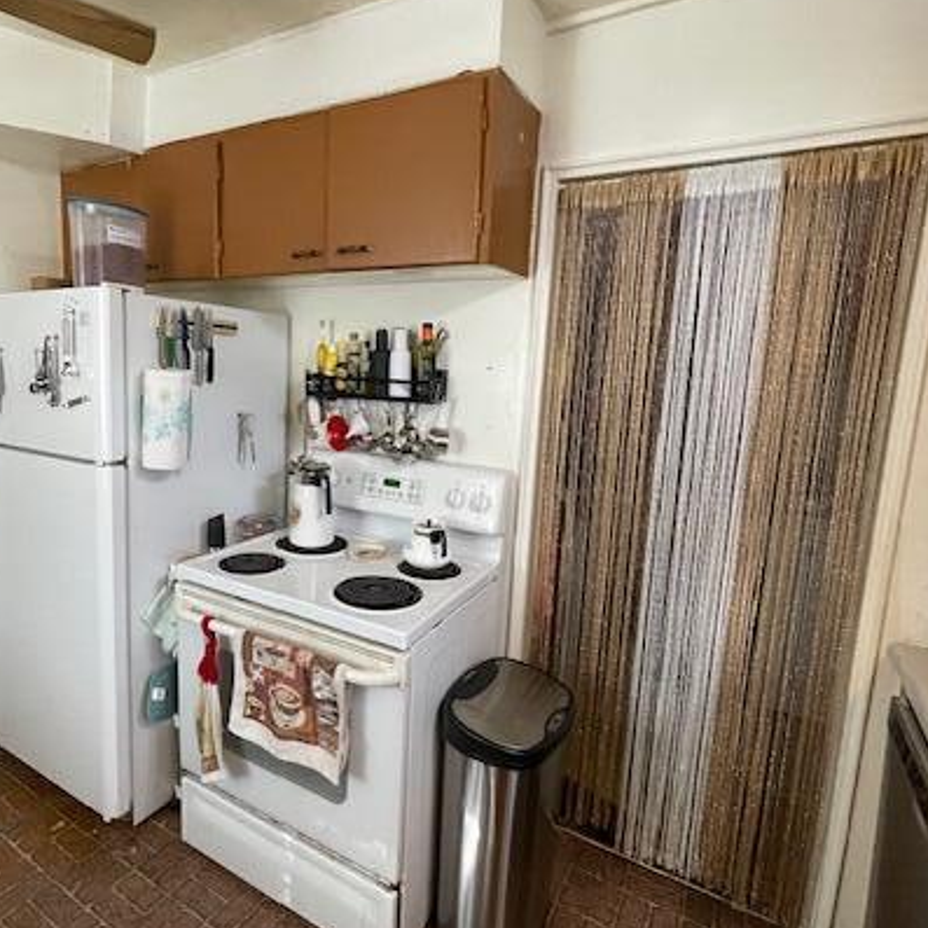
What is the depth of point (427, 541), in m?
1.859
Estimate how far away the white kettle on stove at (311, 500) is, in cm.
203.5
